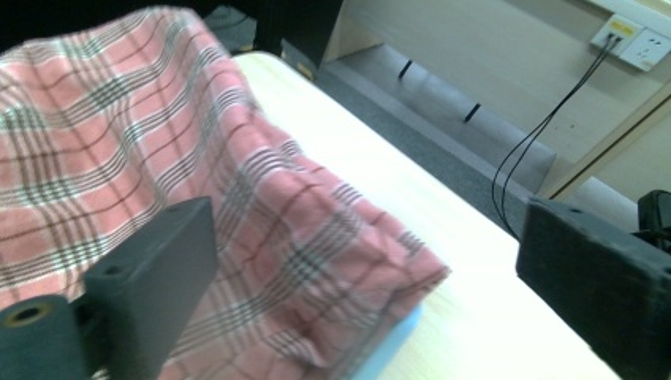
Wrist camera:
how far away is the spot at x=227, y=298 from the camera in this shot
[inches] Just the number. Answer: 5.1
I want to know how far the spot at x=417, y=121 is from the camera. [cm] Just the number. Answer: 159.6
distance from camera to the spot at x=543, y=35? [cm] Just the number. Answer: 110.0
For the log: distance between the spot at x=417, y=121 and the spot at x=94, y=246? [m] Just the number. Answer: 1.566
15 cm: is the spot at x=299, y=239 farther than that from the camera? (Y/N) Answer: N
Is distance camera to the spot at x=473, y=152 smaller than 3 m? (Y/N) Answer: Y
